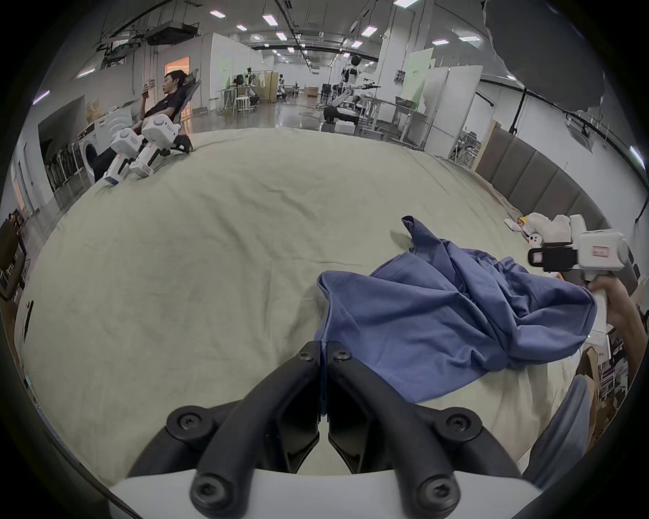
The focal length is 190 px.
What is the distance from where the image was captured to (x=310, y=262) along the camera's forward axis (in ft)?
0.800

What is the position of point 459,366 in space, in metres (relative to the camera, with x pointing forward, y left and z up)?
(0.161, -0.153, -0.121)

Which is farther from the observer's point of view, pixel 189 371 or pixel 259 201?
pixel 259 201

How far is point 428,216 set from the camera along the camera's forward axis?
373 mm

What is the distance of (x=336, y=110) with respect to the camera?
9.503 feet

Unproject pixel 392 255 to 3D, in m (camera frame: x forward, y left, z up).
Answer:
(0.275, -0.100, 0.007)

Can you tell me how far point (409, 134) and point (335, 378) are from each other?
451.2cm

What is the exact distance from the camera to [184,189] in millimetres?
323

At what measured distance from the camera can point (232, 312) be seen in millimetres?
183

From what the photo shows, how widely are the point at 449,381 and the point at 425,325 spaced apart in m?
0.074

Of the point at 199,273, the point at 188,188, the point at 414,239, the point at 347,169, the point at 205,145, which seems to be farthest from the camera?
the point at 205,145

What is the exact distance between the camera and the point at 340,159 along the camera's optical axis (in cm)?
51.1

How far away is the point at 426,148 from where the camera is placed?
8.771 ft

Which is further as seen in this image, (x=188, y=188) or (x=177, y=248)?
(x=188, y=188)

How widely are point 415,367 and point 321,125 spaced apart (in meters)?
3.904

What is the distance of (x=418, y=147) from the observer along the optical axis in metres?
2.879

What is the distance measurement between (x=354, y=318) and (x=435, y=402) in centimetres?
13.3

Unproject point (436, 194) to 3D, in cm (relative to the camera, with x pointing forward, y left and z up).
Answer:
(47.1, -32.2, 18.9)

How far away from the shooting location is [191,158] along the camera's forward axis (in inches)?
17.40

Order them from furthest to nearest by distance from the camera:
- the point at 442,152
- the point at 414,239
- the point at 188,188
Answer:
the point at 442,152 → the point at 188,188 → the point at 414,239

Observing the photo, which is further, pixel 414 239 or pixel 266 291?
pixel 414 239

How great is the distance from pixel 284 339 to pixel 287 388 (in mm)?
118

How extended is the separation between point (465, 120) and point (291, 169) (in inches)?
108.60
